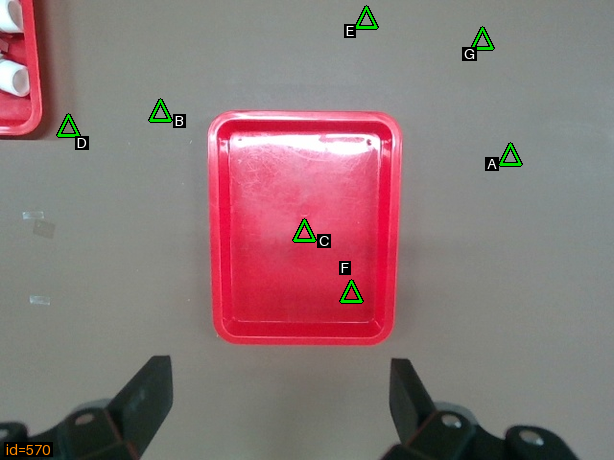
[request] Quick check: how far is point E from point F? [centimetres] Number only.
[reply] 39.1
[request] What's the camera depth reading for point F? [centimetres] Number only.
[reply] 56.3
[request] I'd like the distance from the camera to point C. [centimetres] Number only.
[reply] 55.0
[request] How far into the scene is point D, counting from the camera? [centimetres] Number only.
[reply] 53.0
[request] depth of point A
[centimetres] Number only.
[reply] 53.4
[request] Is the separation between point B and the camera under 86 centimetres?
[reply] Yes.
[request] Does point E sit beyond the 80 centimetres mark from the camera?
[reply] No.
